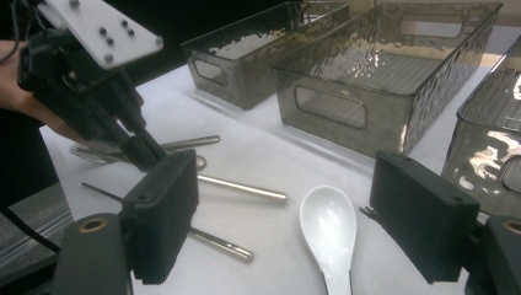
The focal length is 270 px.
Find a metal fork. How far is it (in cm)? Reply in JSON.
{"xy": [263, 193], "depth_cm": 25.4}
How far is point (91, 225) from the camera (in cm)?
6.2
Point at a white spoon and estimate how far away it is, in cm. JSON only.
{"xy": [328, 218], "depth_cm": 21.6}
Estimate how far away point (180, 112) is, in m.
0.416
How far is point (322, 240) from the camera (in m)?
0.204
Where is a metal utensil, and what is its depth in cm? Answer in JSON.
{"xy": [215, 242], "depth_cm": 22.3}
